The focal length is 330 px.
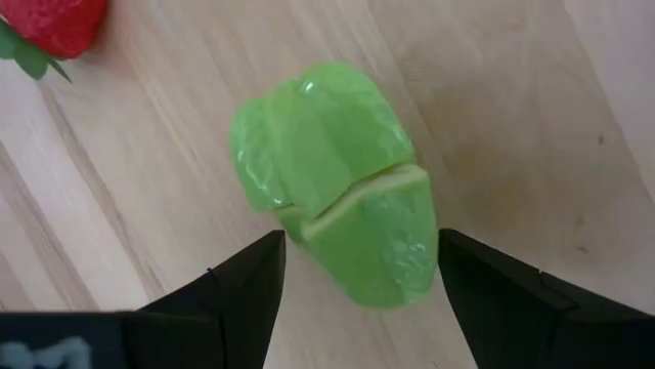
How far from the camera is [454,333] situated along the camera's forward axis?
121 millimetres

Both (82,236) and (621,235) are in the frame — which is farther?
(82,236)

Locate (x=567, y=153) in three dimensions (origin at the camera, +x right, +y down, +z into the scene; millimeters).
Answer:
(72, -10, 99)

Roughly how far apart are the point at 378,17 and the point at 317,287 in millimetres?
100

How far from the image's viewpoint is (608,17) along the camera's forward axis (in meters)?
0.09

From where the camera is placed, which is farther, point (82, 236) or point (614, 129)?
point (82, 236)

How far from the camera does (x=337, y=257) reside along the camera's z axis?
0.09 m

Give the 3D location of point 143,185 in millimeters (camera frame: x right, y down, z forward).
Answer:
(-82, -1, 147)

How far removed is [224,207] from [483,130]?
0.10m

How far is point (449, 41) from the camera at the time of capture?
101 millimetres

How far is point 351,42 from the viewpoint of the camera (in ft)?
0.36

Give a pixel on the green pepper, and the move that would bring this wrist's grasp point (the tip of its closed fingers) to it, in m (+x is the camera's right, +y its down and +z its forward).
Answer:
(333,179), offset (-0.009, -0.020, -0.025)

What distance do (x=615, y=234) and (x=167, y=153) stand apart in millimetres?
163

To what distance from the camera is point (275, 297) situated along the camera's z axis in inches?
3.63

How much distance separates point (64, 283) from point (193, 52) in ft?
0.48

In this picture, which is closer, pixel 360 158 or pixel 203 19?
pixel 360 158

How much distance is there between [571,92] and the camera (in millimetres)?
95

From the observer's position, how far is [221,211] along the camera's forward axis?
0.453 feet
